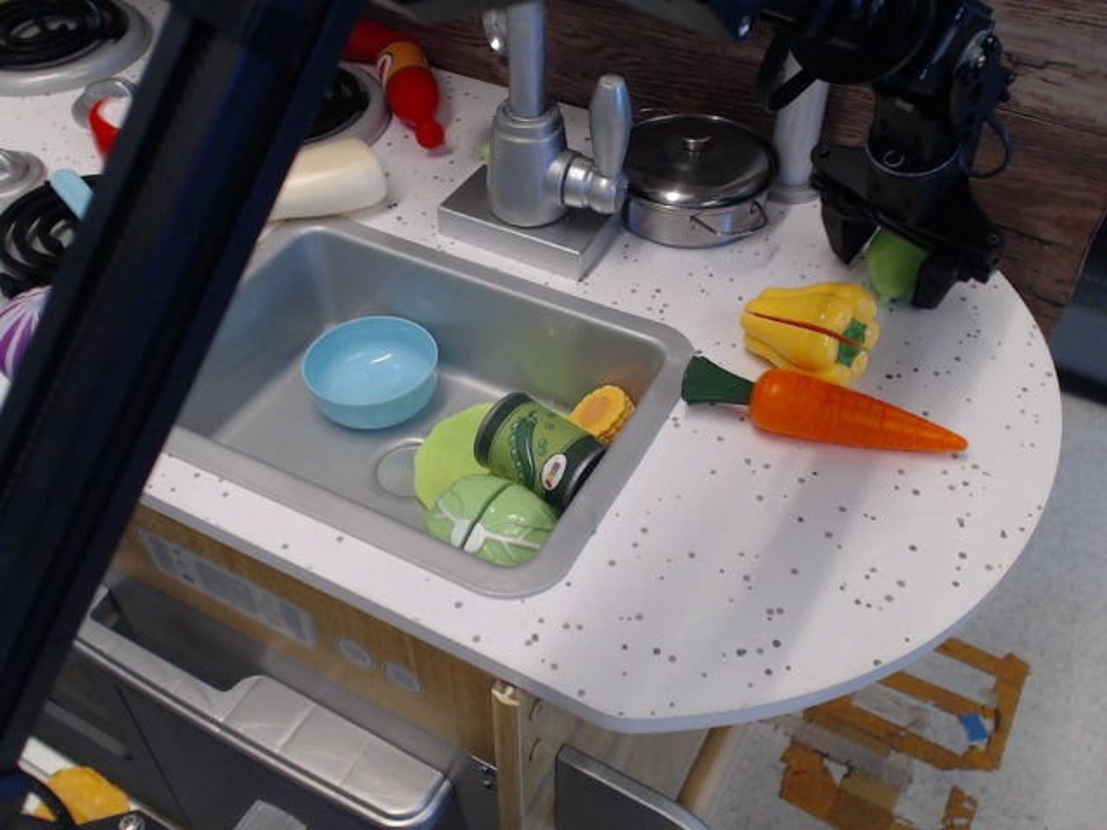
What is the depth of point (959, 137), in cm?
43.9
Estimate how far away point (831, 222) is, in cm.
53.6
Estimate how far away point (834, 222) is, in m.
0.534
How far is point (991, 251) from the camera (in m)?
0.478
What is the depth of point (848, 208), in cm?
52.3
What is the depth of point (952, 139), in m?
0.454
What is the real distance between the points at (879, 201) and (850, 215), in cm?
2.9
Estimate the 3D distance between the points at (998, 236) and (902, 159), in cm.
6.5
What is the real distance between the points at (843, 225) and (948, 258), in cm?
5.7
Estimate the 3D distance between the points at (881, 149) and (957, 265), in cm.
7.4
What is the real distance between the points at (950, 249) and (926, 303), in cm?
4.3
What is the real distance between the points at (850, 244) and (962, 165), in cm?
7.9
